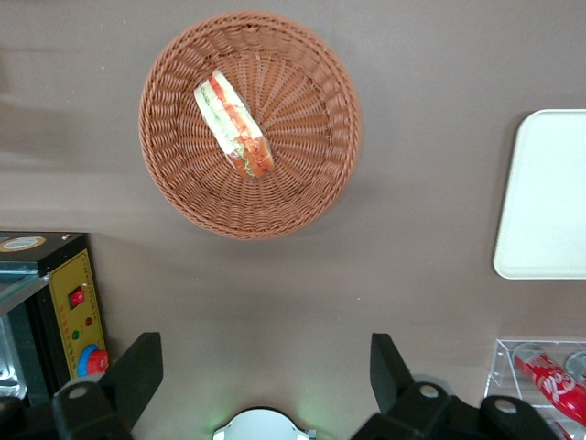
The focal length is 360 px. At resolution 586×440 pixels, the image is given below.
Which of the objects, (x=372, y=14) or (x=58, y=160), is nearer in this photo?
(x=372, y=14)

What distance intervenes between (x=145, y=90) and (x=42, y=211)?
0.926ft

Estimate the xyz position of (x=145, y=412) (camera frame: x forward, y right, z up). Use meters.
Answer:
(0.689, -0.294, -0.367)

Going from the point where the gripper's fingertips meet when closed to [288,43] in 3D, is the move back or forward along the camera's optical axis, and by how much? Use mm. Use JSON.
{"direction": "forward", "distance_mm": 290}

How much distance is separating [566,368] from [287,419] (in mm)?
506

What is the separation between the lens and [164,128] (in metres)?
0.494

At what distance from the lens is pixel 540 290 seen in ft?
1.946

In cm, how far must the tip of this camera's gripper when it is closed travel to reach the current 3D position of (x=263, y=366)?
53.0

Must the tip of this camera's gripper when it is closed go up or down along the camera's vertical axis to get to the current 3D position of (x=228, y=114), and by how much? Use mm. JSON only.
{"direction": "up", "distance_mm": 187}

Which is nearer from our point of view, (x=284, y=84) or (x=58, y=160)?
(x=284, y=84)

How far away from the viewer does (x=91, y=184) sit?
0.548 meters

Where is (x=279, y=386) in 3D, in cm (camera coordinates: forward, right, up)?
(66.3, -3.0, -30.2)

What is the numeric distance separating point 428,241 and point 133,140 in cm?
48.2

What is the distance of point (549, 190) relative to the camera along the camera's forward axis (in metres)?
0.536

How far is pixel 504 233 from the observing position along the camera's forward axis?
55.8cm

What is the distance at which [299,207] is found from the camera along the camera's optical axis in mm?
522

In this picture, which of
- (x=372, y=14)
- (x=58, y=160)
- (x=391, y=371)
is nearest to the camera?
(x=391, y=371)

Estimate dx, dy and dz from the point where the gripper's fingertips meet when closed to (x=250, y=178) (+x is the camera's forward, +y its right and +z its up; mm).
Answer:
(351, -53, 120)

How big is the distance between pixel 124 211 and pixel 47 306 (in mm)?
169

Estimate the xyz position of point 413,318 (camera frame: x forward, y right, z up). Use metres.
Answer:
(0.613, 0.204, -0.162)

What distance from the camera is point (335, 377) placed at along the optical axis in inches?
25.79

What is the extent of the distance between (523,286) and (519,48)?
1.210 ft

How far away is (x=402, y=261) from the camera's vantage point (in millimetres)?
580

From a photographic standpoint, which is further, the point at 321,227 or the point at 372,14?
the point at 321,227

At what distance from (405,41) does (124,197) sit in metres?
0.471

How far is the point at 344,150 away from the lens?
0.487 m

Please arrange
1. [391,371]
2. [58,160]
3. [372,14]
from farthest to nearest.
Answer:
1. [58,160]
2. [372,14]
3. [391,371]
